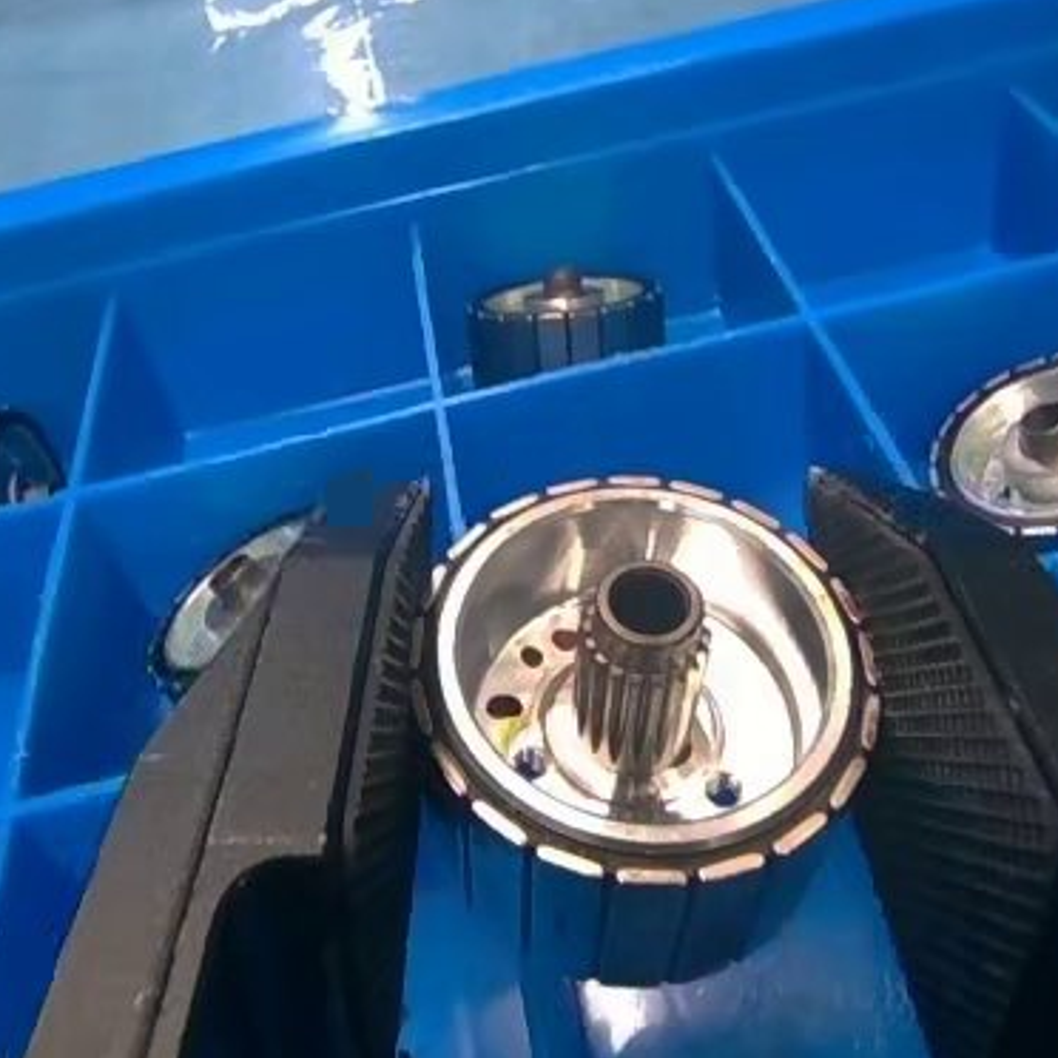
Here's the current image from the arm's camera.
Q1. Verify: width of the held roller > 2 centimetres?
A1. Yep.

